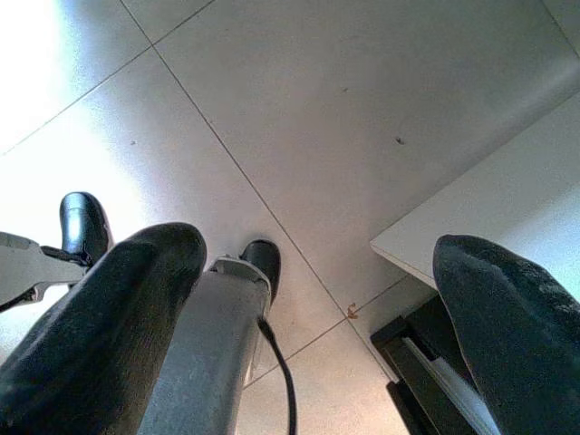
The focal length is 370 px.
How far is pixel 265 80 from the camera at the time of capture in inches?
24.11

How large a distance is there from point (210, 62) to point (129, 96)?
15.0 cm

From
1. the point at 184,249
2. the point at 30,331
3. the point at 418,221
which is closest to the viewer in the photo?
the point at 30,331

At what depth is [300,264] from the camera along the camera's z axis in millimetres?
650

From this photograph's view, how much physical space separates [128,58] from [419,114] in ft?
1.634

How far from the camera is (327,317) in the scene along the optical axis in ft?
2.169

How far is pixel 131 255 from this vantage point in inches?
2.77

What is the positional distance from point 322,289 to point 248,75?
0.390 metres

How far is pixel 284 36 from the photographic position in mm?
605

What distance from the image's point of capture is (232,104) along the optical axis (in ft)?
2.028

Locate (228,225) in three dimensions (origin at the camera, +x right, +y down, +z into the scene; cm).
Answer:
(-10.7, 2.1, 64.1)

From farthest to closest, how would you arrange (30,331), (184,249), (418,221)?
(418,221) → (184,249) → (30,331)

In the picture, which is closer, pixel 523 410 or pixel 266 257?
pixel 523 410

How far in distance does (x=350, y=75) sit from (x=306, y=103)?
8.7cm

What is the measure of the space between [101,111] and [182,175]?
0.174 metres

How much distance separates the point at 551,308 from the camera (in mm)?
62

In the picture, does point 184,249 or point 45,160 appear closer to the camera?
point 184,249

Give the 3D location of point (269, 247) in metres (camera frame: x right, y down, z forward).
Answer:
(-0.035, 0.059, 0.627)

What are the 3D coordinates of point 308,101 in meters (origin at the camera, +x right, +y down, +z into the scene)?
(0.031, -0.189, 0.617)

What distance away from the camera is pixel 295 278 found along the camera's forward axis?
2.145 ft

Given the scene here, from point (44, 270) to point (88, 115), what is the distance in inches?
10.59

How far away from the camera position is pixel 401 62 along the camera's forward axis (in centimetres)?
61.5

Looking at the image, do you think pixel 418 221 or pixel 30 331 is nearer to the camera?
pixel 30 331
